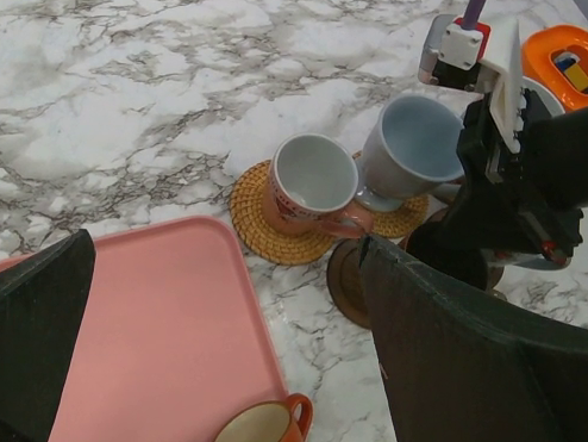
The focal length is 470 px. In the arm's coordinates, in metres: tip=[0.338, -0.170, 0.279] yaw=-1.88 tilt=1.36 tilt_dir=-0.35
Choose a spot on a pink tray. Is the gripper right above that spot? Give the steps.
Pink tray: at (174, 354)
Spot straight below the gripper: (173, 358)
Offset right in the picture ≈ 0.001 m
Offset up in the picture ≈ 0.003 m
Picture right, in the arm's axes = (cos(yaw), sin(yaw)) = (cos(-1.88), sin(-1.88)) = (-0.304, -0.953)
Picture up, in the arm's axes = (-sin(yaw), cos(yaw)) = (0.953, -0.304)
Move = offset right * picture right + offset up * picture up = 0.001 * (-0.304, -0.953) + 0.003 * (0.953, -0.304) = (0.003, -0.002) m
Goal = tip + move = (0.338, -0.170) + (0.003, -0.002) = (0.341, -0.172) m
Length of the move = sqrt(0.003^2 + (-0.002)^2) = 0.004 m
Lined up (within 0.02 m)? 0.004 < 0.02, so yes
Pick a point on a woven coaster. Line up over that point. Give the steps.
Woven coaster: at (287, 250)
Spot straight below the gripper: (173, 358)
Offset right in the picture ≈ 0.097 m
Offset up in the picture ≈ 0.095 m
Picture right, in the arm's axes = (cos(yaw), sin(yaw)) = (cos(-1.88), sin(-1.88)) = (-0.304, -0.953)
Picture up, in the arm's axes = (-sin(yaw), cos(yaw)) = (0.953, -0.304)
Move = offset right * picture right + offset up * picture up = 0.097 * (-0.304, -0.953) + 0.095 * (0.953, -0.304) = (0.061, -0.121) m
Goal = tip + move = (0.338, -0.170) + (0.061, -0.121) = (0.399, -0.291) m
Length of the move = sqrt(0.061^2 + (-0.121)^2) = 0.136 m
Already lined up (within 0.02 m)? 0.136 >= 0.02, so no
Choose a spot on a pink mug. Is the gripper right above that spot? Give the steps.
Pink mug: at (308, 193)
Spot straight below the gripper: (173, 358)
Offset right in the picture ≈ 0.104 m
Offset up in the picture ≈ 0.131 m
Picture right, in the arm's axes = (cos(yaw), sin(yaw)) = (cos(-1.88), sin(-1.88)) = (-0.304, -0.953)
Picture up, in the arm's axes = (-sin(yaw), cos(yaw)) = (0.953, -0.304)
Move = offset right * picture right + offset up * picture up = 0.104 * (-0.304, -0.953) + 0.131 * (0.953, -0.304) = (0.093, -0.139) m
Goal = tip + move = (0.338, -0.170) + (0.093, -0.139) = (0.431, -0.309) m
Length of the move = sqrt(0.093^2 + (-0.139)^2) = 0.167 m
Lined up (within 0.02 m)? 0.167 >= 0.02, so no
